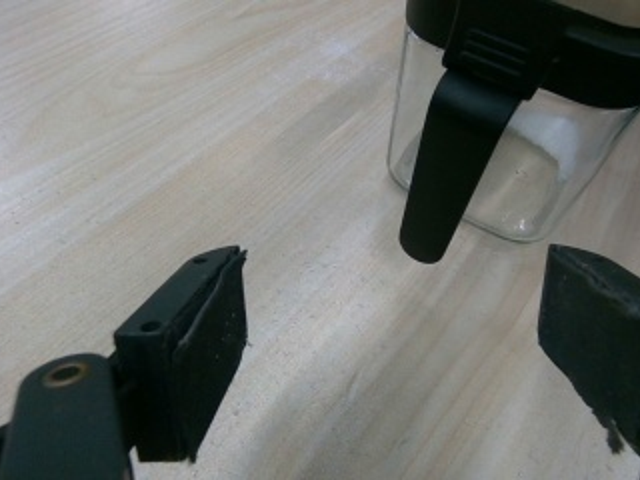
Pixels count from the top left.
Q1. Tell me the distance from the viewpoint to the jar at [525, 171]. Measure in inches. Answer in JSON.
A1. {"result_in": 5.3}

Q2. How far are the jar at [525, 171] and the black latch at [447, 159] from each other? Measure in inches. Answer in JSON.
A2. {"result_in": 1.5}

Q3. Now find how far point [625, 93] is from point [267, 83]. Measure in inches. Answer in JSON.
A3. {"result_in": 6.5}

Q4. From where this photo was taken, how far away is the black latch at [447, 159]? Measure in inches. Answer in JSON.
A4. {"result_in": 4.4}

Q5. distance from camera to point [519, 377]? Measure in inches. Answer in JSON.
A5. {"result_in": 5.3}

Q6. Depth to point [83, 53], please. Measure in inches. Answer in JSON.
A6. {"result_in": 9.3}

